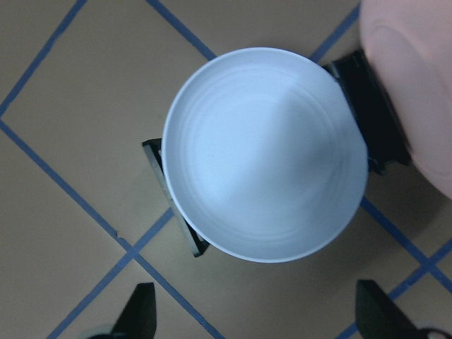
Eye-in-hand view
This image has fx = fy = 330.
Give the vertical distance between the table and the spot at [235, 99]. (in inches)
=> 1.1
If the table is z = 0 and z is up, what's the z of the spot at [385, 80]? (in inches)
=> 2.2
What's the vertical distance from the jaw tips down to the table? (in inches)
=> 8.0
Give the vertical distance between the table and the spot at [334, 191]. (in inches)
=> 1.6
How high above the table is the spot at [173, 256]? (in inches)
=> 0.0
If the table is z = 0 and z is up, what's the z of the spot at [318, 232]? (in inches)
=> 2.2
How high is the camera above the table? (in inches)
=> 14.0
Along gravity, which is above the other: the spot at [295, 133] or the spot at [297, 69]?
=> spot at [297, 69]
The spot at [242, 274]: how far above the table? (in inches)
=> 0.0
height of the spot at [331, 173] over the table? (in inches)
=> 1.2
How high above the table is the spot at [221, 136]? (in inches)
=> 0.9
